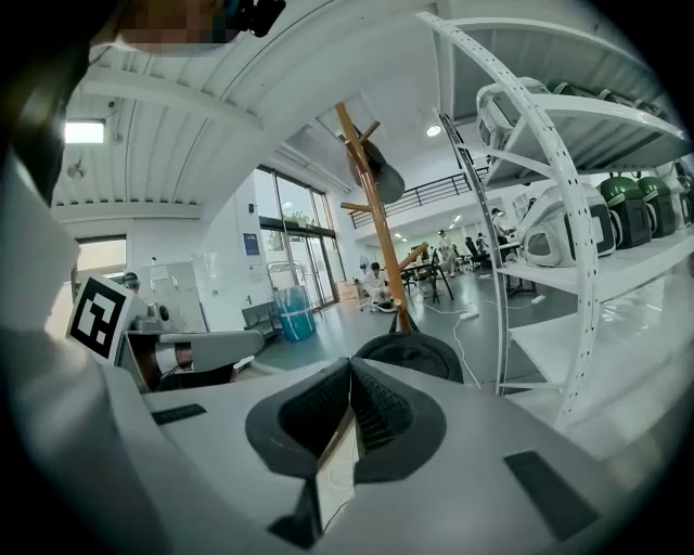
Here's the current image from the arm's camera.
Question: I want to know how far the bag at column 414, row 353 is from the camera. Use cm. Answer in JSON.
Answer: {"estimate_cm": 34.2}

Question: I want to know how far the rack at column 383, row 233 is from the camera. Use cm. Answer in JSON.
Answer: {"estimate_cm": 40.4}

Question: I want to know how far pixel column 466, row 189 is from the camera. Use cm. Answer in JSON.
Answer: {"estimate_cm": 463.1}

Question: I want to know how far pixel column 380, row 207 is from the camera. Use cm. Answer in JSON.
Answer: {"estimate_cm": 40.4}

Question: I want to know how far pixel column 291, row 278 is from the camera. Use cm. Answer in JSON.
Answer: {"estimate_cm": 395.8}

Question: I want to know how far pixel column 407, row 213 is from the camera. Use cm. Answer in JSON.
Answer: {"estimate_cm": 582.2}

